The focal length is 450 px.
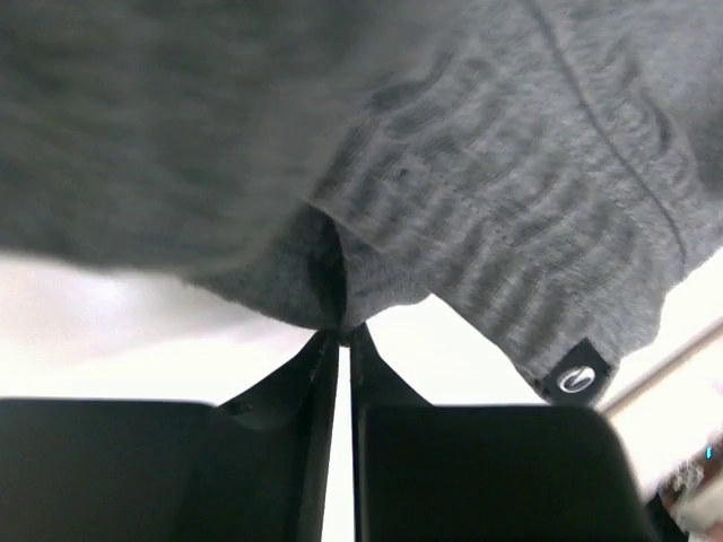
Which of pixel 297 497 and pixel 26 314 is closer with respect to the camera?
pixel 297 497

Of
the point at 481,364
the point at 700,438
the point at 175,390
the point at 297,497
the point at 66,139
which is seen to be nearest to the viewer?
the point at 297,497

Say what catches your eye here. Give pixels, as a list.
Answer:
- metal eyelet [575, 378]

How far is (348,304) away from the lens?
0.466 ft

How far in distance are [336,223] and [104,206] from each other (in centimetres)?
6.2

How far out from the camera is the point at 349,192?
0.432ft

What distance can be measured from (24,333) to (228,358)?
0.060 metres

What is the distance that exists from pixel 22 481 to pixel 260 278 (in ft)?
0.355

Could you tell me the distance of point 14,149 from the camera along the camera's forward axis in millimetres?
98

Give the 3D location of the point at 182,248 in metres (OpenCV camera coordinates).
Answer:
(-0.051, -0.007, 0.126)

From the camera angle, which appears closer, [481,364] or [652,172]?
[652,172]

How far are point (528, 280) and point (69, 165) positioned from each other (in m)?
0.135

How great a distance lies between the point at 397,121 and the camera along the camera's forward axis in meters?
0.130

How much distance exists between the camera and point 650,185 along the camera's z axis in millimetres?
165

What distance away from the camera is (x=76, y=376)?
0.134 m

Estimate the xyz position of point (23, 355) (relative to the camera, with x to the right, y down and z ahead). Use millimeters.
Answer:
(-95, 22, 123)

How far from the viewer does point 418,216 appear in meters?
0.137

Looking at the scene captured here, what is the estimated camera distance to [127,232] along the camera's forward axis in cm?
11.7
